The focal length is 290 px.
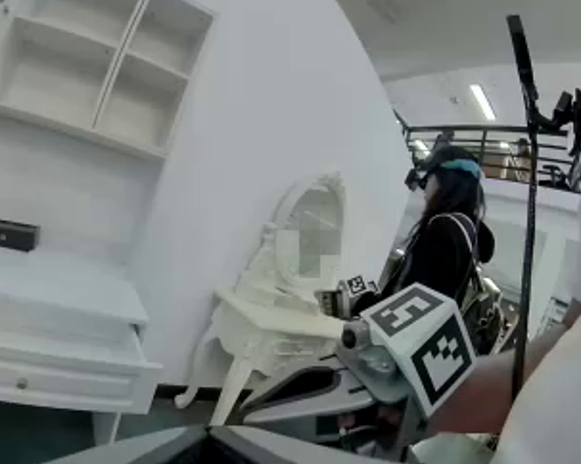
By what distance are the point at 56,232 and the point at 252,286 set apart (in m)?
0.98

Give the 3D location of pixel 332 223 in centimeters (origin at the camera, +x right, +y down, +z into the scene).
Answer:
(26.5, -5.6, 188.0)

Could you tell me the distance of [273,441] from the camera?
0.278 feet

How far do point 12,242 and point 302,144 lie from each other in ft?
4.73

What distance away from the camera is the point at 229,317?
1.35 m

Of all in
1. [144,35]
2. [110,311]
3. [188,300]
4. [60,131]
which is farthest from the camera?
[188,300]

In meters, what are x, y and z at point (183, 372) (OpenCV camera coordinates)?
(-0.576, 0.786, 1.406)

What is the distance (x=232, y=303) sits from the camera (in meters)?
1.34

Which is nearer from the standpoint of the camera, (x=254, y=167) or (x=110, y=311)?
(x=110, y=311)

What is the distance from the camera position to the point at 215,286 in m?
1.44

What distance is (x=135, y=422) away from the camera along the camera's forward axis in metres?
1.10

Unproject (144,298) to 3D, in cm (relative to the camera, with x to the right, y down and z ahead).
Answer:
(-66.8, 29.8, 119.7)

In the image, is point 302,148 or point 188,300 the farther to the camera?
point 302,148

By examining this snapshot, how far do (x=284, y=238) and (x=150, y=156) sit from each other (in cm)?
86.5

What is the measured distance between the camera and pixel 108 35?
92.7 cm

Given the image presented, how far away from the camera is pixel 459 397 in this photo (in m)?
0.22

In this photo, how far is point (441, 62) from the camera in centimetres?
465.5

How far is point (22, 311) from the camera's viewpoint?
1.665ft

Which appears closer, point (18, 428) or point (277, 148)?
point (18, 428)

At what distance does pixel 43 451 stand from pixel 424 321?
1.36 m

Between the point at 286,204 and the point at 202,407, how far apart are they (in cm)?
131.3

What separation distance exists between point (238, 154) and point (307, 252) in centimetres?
74.2

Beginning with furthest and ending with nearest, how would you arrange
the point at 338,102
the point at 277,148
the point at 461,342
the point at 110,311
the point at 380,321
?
the point at 338,102
the point at 277,148
the point at 110,311
the point at 380,321
the point at 461,342
